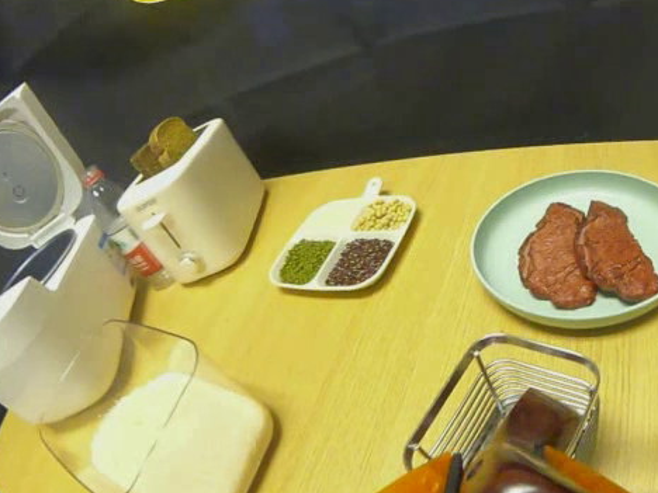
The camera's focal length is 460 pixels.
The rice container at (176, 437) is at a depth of 0.268m.
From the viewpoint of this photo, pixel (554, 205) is 0.374m away.
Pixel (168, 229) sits 0.533m from the camera.
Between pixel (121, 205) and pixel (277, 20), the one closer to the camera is pixel (121, 205).
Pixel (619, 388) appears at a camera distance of 0.236m.
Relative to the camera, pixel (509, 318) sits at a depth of 0.328m.
